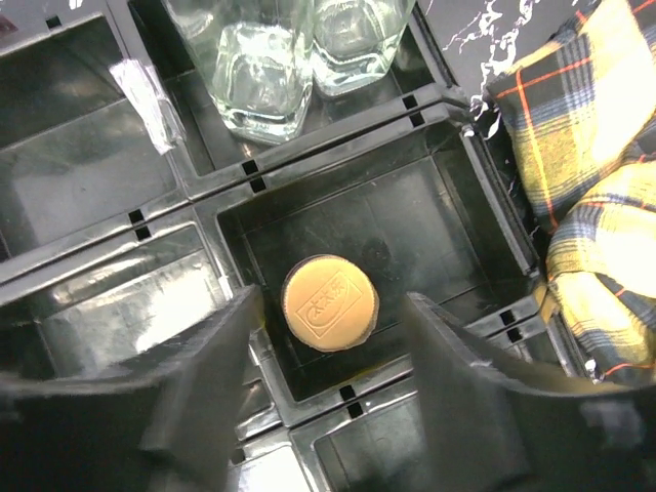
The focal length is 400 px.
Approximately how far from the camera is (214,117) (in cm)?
28.0

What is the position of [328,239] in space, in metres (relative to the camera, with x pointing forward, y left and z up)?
(0.279, 0.002, 0.008)

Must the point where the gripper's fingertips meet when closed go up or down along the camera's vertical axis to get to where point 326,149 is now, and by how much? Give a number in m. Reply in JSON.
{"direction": "up", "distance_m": 0.071}

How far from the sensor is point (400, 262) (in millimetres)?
280

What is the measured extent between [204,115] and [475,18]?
21.0 cm

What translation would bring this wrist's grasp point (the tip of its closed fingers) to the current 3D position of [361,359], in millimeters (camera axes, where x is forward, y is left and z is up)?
(126, -22, -55)

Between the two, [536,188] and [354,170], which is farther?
[536,188]

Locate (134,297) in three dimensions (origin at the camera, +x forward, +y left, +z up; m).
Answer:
(0.274, 0.136, -0.033)

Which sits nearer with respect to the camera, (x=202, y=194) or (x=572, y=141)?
(x=202, y=194)

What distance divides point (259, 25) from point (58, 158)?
7.34 inches

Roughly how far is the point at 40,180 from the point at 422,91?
10.37 inches

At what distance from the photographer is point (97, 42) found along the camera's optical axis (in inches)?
8.81

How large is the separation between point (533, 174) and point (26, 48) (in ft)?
0.988

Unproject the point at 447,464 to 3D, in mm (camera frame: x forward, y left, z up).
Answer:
(87, -25, -47)

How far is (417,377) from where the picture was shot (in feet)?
0.387

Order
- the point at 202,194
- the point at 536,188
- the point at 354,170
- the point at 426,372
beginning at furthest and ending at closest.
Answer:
the point at 536,188, the point at 354,170, the point at 202,194, the point at 426,372

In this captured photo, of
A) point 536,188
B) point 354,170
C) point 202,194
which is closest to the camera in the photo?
point 202,194

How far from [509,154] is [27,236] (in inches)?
13.62

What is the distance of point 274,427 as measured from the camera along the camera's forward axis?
0.197m

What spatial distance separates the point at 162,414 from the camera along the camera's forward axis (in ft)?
0.216

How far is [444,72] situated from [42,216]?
11.32 inches

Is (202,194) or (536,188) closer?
(202,194)

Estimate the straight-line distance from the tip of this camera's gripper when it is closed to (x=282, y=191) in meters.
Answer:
0.083

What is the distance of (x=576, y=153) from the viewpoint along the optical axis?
246 millimetres

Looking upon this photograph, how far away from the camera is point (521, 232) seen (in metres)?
0.252

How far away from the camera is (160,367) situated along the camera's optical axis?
78 millimetres

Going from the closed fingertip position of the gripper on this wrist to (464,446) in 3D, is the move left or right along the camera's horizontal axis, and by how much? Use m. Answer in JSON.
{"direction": "right", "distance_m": 0.027}
